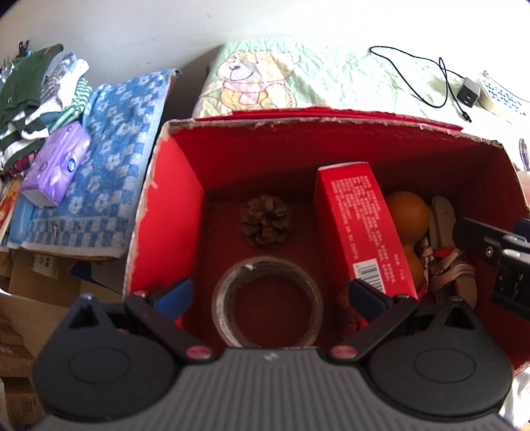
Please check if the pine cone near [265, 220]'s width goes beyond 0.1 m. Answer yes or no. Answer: no
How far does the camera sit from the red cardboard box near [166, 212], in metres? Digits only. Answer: 0.175
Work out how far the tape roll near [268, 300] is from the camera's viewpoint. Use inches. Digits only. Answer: 9.2
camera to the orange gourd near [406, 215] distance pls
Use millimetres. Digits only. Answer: 202
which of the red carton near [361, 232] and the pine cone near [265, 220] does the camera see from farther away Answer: pine cone
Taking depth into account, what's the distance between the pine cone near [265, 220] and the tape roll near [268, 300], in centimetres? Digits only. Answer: 7.9
